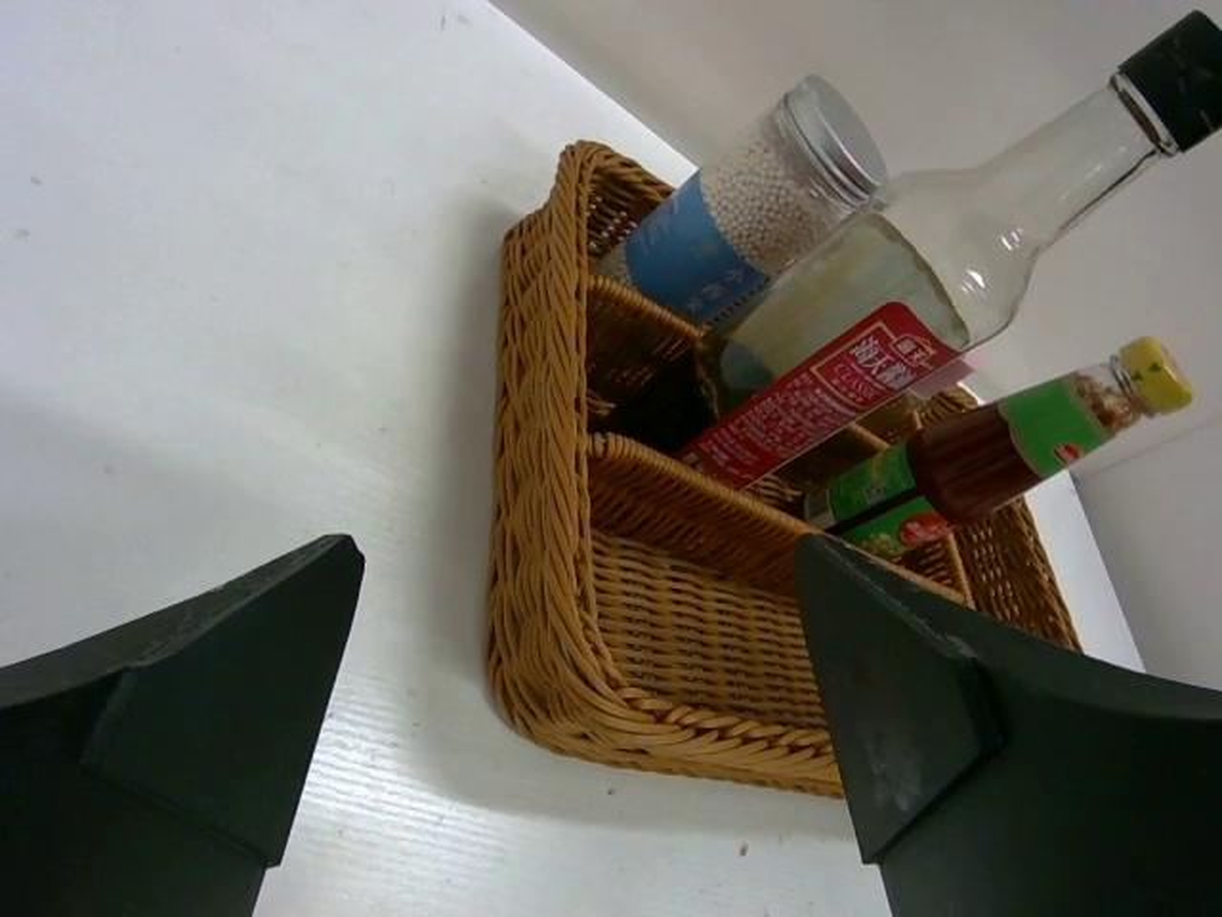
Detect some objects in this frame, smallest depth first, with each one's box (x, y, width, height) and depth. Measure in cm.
- sauce bottle: [603, 11, 619, 476], 24.4 cm
- clear plastic jar: [598, 76, 288, 247], 29.5 cm
- brown wicker basket: [487, 143, 592, 652], 31.6 cm
- sauce bottle: [804, 338, 387, 220], 34.5 cm

